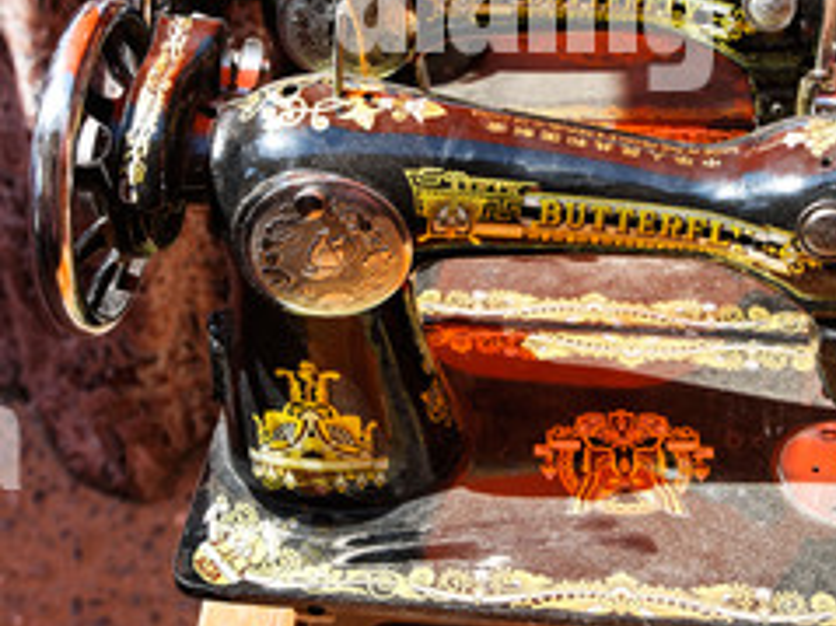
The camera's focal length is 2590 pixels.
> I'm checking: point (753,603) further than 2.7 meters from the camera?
No.
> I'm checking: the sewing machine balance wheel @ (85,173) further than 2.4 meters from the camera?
No.
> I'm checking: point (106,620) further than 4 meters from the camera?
No.
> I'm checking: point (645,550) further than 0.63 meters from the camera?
Yes.
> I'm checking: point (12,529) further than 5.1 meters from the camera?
No.
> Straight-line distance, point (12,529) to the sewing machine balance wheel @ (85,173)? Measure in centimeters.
93.2 centimeters
